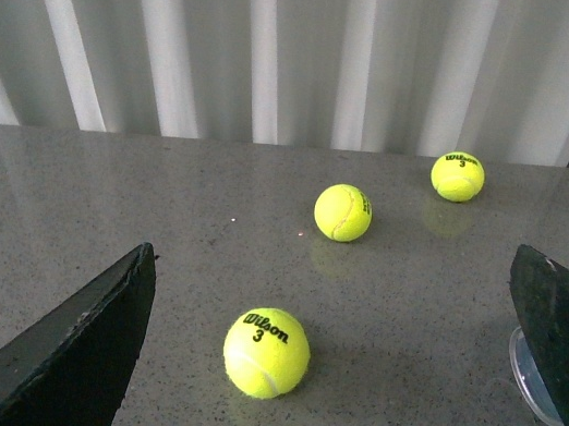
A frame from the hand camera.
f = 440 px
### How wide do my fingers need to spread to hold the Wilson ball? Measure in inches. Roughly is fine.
3 inches

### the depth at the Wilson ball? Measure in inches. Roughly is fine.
Maybe 13 inches.

